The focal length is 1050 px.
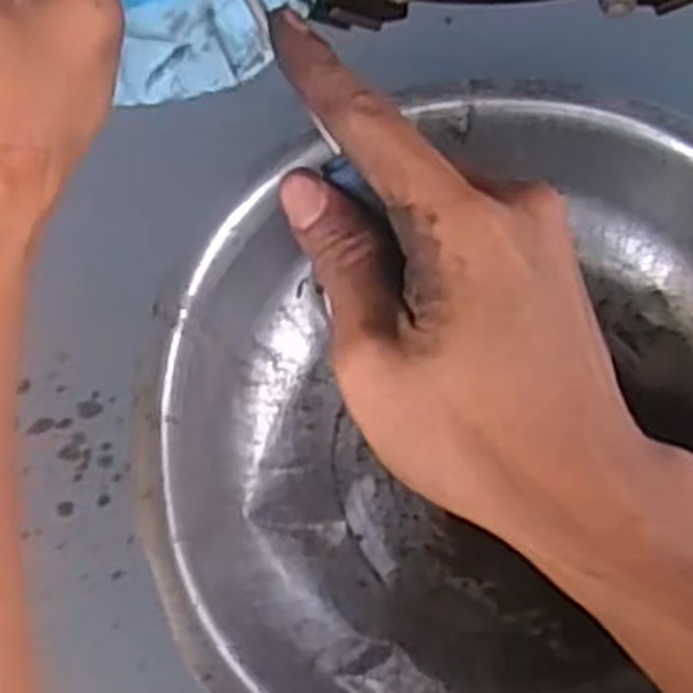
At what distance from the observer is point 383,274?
0.299 m

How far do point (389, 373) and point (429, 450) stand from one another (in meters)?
0.023

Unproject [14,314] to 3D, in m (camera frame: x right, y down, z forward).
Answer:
(-0.084, -0.009, 0.283)

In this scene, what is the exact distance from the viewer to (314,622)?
790 millimetres

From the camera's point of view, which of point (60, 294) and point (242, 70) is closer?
point (242, 70)

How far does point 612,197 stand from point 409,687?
1.330 feet

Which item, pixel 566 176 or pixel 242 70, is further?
pixel 566 176

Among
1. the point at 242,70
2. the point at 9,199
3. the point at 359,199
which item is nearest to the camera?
the point at 9,199

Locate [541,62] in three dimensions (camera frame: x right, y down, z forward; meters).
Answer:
(0.189, -0.275, 0.986)

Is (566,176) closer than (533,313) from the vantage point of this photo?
No

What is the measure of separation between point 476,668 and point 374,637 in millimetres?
79

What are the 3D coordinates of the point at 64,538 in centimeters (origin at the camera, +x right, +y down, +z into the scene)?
(-21.8, 14.9, 87.9)

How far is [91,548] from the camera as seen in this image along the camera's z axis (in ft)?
2.853

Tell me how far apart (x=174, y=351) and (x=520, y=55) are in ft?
1.526

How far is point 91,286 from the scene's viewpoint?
3.137ft

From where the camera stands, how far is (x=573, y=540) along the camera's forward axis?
279mm

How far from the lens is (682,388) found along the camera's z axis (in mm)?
841

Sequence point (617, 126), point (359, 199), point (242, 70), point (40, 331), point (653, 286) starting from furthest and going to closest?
point (40, 331), point (653, 286), point (617, 126), point (242, 70), point (359, 199)

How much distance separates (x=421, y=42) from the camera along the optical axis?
3.182ft

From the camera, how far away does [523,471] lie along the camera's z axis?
0.913 feet

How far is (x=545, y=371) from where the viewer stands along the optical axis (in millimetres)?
278

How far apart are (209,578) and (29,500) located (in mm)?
212

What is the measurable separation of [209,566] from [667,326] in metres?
0.405
